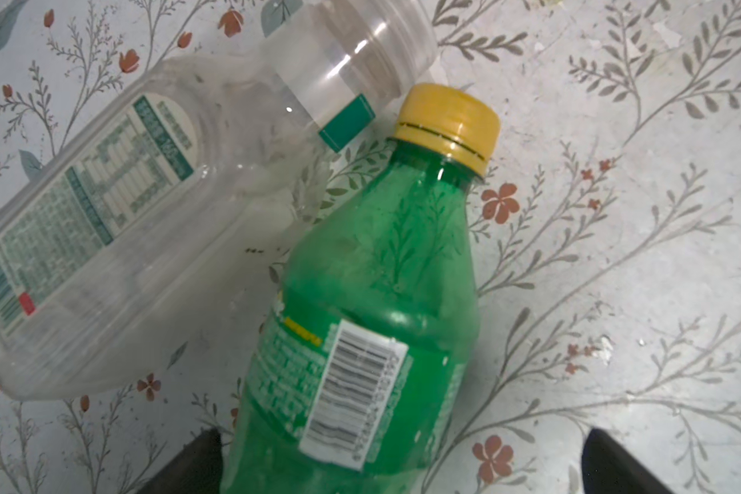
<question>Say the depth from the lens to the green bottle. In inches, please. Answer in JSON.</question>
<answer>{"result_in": 3.7}</answer>
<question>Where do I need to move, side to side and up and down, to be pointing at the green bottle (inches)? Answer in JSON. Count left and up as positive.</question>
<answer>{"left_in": 0.2, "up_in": 1.0}</answer>
